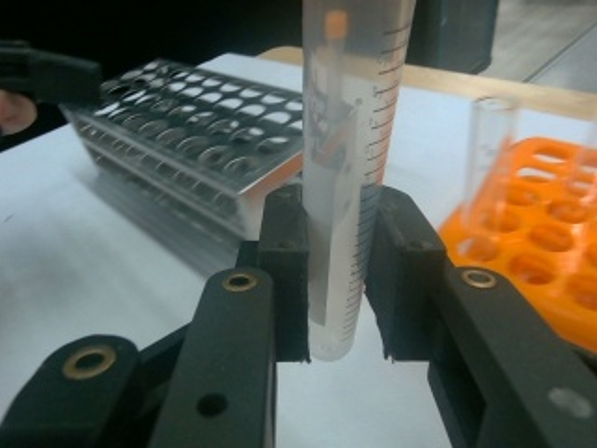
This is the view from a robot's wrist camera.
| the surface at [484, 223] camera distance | 6.9 in. |
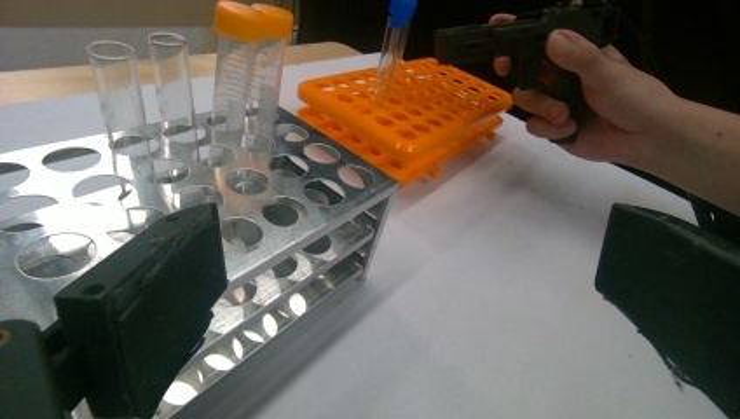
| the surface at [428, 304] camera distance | 9.2 in. |
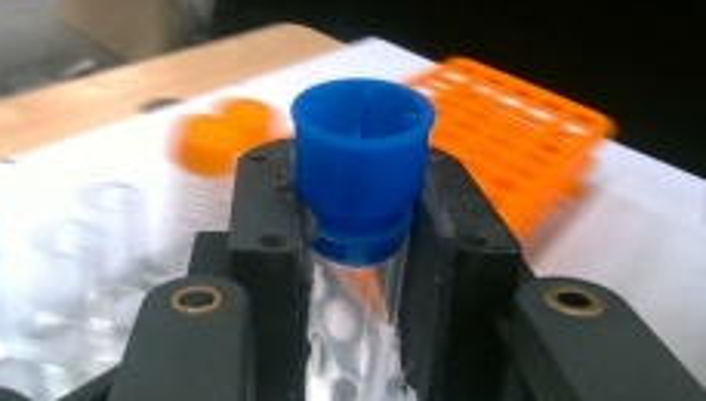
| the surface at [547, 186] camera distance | 15.2 in. |
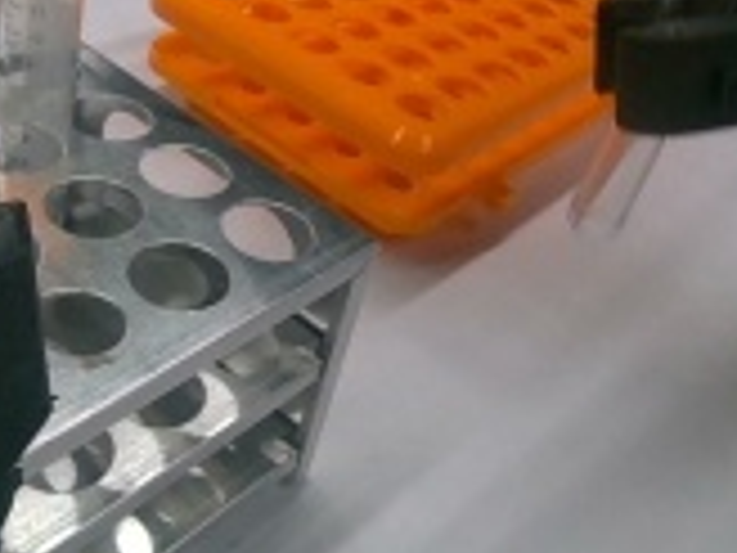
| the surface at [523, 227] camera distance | 13.9 in. |
